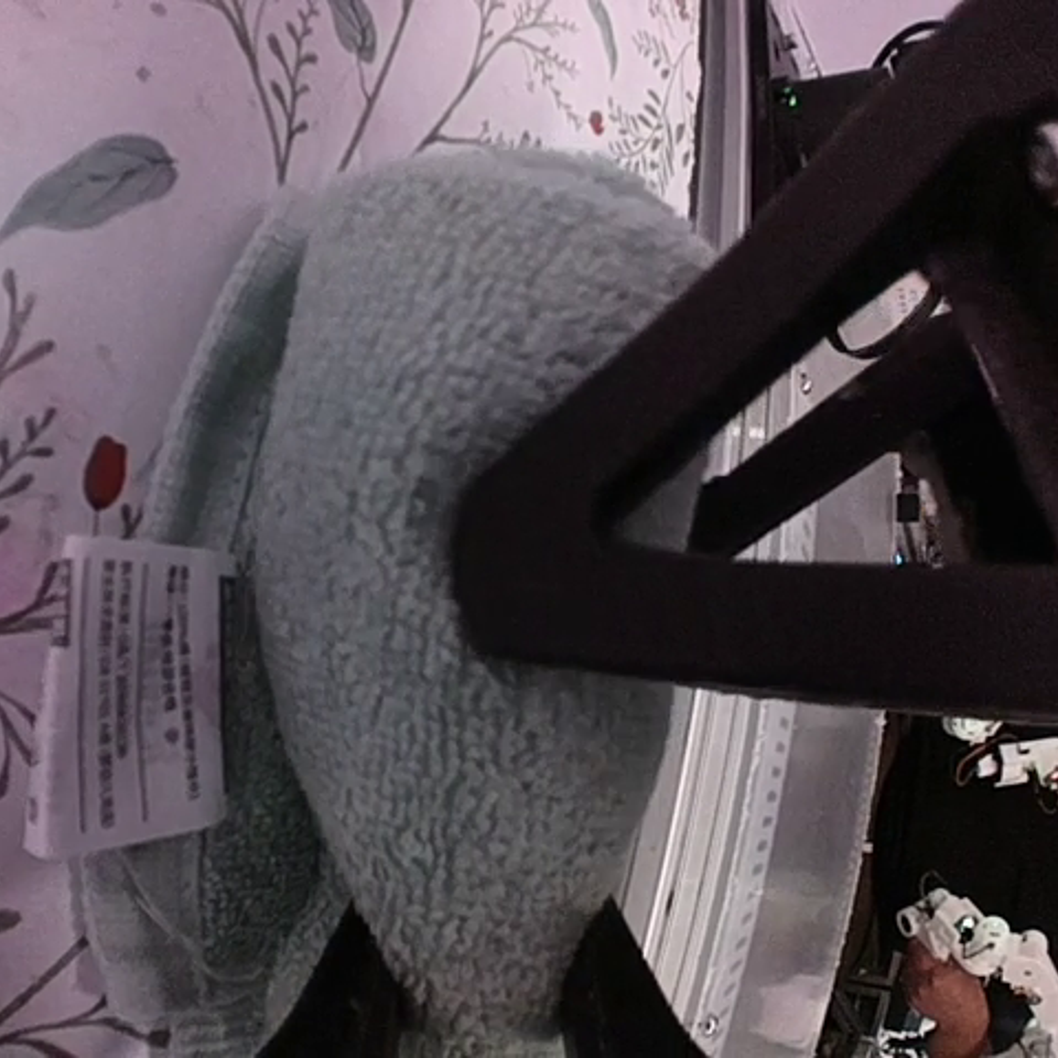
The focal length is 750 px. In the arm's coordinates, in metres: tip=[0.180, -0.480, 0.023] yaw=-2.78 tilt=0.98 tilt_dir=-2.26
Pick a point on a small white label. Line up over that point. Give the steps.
Small white label: at (128, 770)
Going straight down, the gripper lands at: (352, 846)
Offset right in the image ≈ -0.036 m
Offset up in the image ≈ 0.022 m
Image right, in the arm's axes = (cos(yaw), sin(yaw)) = (cos(-2.78), sin(-2.78)) = (-0.935, -0.354)
Image up, in the arm's axes = (-sin(yaw), cos(yaw)) = (0.354, -0.935)
Move = offset right * image right + offset up * image up = -0.036 * (-0.935, -0.354) + 0.022 * (0.354, -0.935) = (0.041, -0.008) m
Target = tip + move = (0.180, -0.480) + (0.041, -0.008) = (0.221, -0.488) m
Length of the move = sqrt(0.041^2 + (-0.008)^2) = 0.042 m
Lined up before the move (within 0.02 m)? 0.042 >= 0.02, so no
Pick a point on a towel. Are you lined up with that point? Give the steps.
Towel: at (413, 309)
Going straight down, the gripper lands at: (352, 846)
Offset right in the image ≈ -0.018 m (measured in the arm's xy plane; from this camera angle, the point appears right of the landing spot)
Offset up in the image ≈ 0.073 m
Image right, in the arm's axes = (cos(yaw), sin(yaw)) = (cos(-2.78), sin(-2.78)) = (-0.935, -0.354)
Image up, in the arm's axes = (-sin(yaw), cos(yaw)) = (0.354, -0.935)
Move = offset right * image right + offset up * image up = -0.018 * (-0.935, -0.354) + 0.073 * (0.354, -0.935) = (0.043, -0.062) m
Target = tip + move = (0.180, -0.480) + (0.043, -0.062) = (0.223, -0.542) m
Length of the move = sqrt(0.043^2 + (-0.062)^2) = 0.075 m
Lined up (within 0.02 m)? 0.075 >= 0.02, so no
